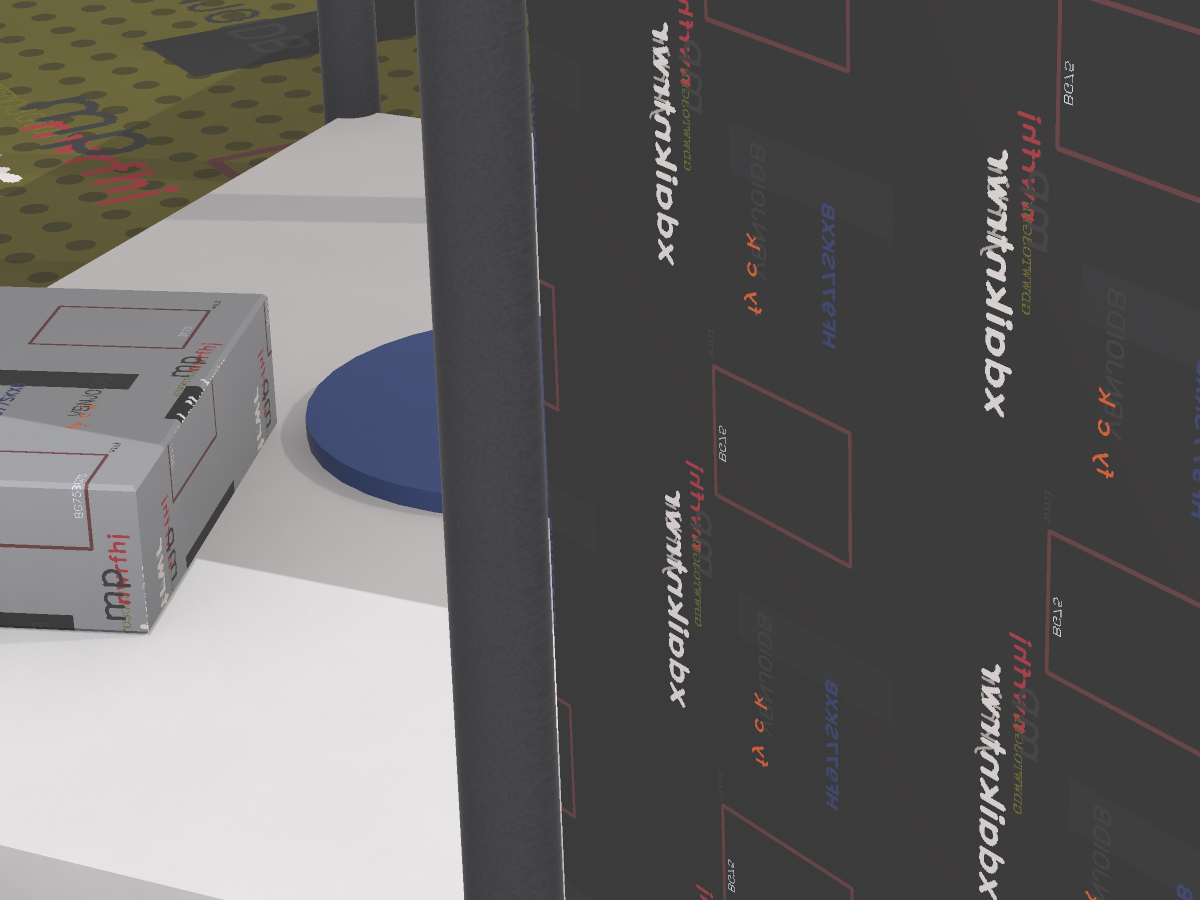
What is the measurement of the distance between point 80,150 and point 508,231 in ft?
1.490

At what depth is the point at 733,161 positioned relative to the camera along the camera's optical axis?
0.357 metres

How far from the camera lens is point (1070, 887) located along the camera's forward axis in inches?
13.45

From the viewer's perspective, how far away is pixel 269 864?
522mm

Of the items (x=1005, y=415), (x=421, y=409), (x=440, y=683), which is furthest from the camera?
(x=421, y=409)

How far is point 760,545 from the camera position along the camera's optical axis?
371 mm

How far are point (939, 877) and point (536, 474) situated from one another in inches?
4.53

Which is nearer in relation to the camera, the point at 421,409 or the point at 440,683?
the point at 440,683

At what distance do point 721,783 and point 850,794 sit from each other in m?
0.024

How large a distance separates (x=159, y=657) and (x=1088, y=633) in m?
0.282

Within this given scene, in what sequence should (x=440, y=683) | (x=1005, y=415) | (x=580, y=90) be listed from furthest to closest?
(x=440, y=683) → (x=580, y=90) → (x=1005, y=415)

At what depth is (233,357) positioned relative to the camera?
0.639 meters

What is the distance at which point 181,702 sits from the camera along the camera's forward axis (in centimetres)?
57.0

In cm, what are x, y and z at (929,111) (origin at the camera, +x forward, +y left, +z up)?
(32.9, -3.1, 3.1)

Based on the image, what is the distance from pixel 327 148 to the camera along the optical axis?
821 millimetres

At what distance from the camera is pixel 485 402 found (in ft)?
1.479

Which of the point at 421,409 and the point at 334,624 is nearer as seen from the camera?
the point at 334,624

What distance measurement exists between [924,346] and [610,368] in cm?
5.6

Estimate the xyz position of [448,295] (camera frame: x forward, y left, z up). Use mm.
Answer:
(447, 19, 19)

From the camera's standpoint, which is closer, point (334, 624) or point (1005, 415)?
point (1005, 415)

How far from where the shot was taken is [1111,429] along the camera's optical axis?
0.319 metres

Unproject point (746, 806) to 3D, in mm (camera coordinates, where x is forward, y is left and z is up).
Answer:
(387, -16, -39)

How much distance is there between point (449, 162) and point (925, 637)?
11.5 cm
